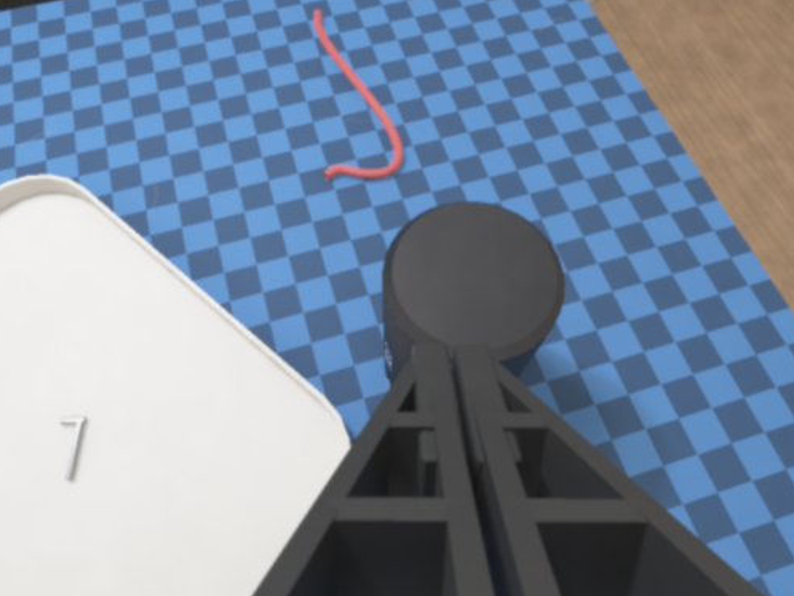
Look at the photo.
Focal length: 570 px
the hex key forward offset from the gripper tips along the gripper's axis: 15.9 centimeters
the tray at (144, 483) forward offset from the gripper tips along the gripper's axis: 14.6 centimeters
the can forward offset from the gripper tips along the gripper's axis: 12.7 centimeters
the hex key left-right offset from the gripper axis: Left: 17.5 centimeters
